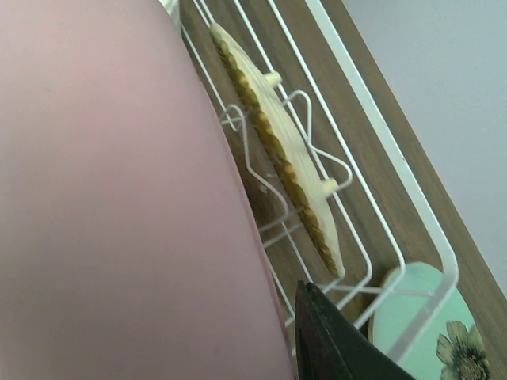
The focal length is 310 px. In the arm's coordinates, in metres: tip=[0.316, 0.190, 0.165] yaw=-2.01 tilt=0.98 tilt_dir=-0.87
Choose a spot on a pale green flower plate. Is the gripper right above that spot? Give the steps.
Pale green flower plate: pixel (447, 352)
Spot straight below the gripper: (140, 313)
Offset right in the picture ≈ 0.349 m
Offset up in the picture ≈ -0.034 m
Picture right, in the arm's axes = (cos(yaw), sin(yaw)) = (cos(-2.01), sin(-2.01)) = (-0.425, -0.905)
Picture up, in the arm's axes = (-sin(yaw), cos(yaw)) = (0.905, -0.425)
Move = offset right * picture right + offset up * picture up = 0.349 * (-0.425, -0.905) + (-0.034) * (0.905, -0.425) = (-0.179, -0.301) m
Target = tip + move = (0.316, 0.190) + (-0.179, -0.301) = (0.137, -0.111) m
Distance to move = sqrt((-0.179)^2 + (-0.301)^2) = 0.350 m
Lined up (within 0.02 m)? 0.350 >= 0.02, so no
